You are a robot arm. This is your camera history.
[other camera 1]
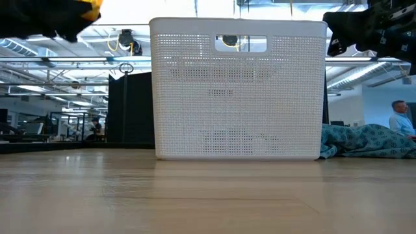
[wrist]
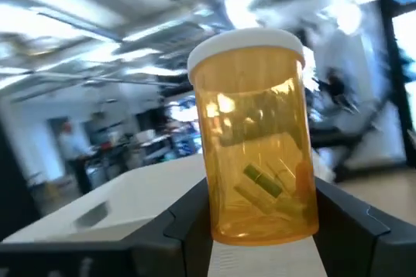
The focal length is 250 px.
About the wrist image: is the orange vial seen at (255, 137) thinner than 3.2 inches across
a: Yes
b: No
a
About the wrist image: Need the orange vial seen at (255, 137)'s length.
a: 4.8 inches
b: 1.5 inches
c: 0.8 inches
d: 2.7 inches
d
